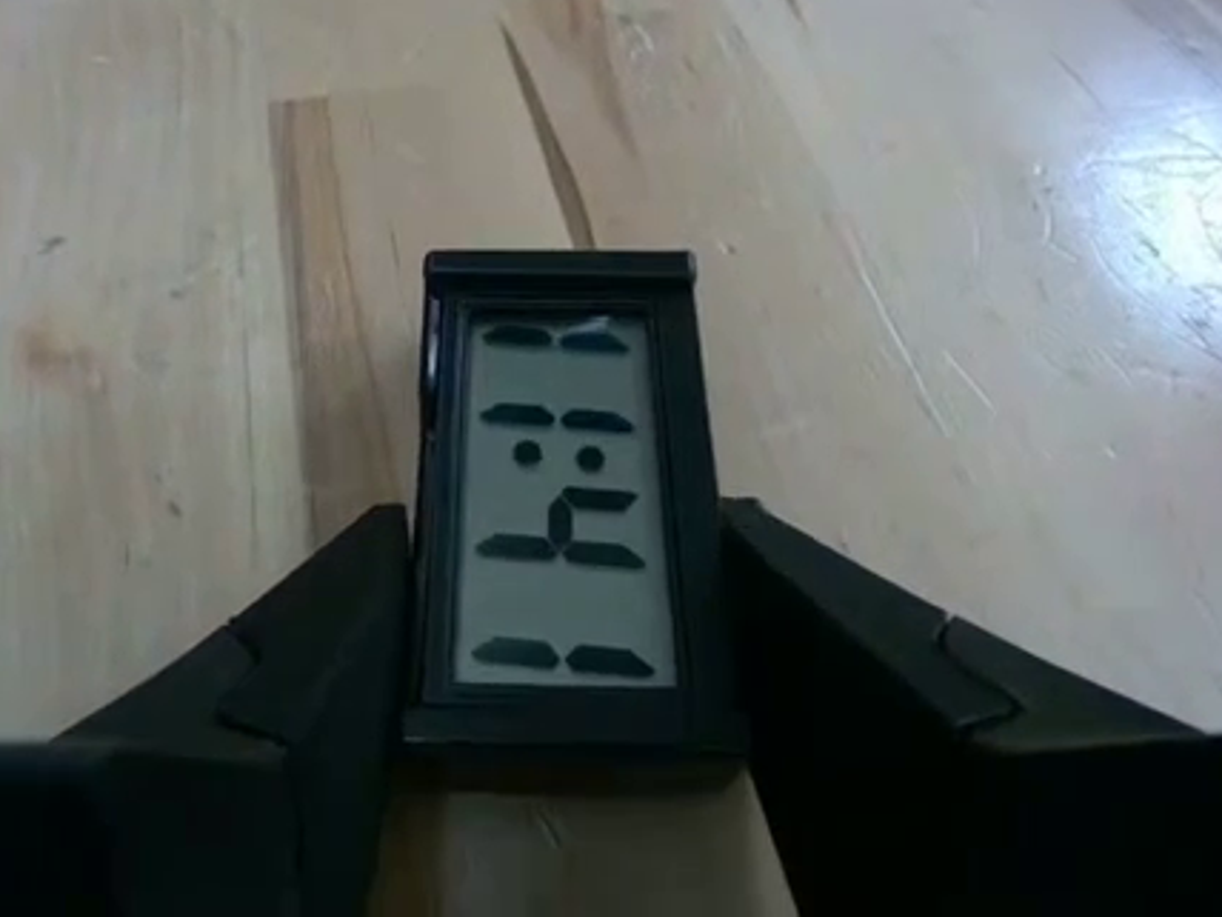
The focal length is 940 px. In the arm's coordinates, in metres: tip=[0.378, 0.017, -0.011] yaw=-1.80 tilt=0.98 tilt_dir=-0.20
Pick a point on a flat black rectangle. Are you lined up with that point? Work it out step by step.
Flat black rectangle: pixel (566, 504)
Spot straight below the gripper: (579, 558)
Gap right in the image ≈ -0.001 m
Gap up in the image ≈ 0.002 m
Image right, in the arm's axes = (cos(yaw), sin(yaw)) = (cos(-1.80), sin(-1.80)) = (-0.227, -0.974)
Image up, in the arm's axes = (-sin(yaw), cos(yaw)) = (0.974, -0.227)
Move = gap right × image right + gap up × image up = -0.001 × (-0.227, -0.974) + 0.002 × (0.974, -0.227) = (0.002, 0.001) m
Goal = tip + move = (0.378, 0.017) + (0.002, 0.001) = (0.380, 0.018) m
Distance to move = √(0.002² + 0.001²) = 0.002 m
Lined up (within 0.02 m)? 0.002 < 0.02, so yes
